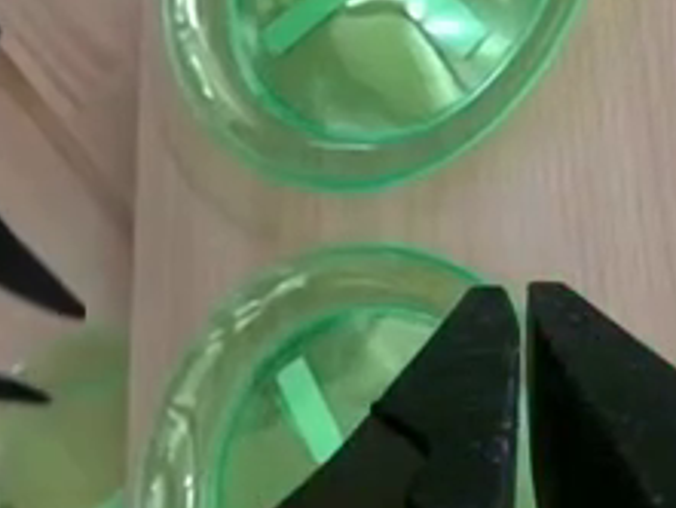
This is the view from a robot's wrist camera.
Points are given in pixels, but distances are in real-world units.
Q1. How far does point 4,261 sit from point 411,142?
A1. approx. 165 mm

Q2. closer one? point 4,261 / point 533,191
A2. point 533,191

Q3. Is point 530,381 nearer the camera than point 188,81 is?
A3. yes

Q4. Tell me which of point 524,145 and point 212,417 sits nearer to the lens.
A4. point 524,145

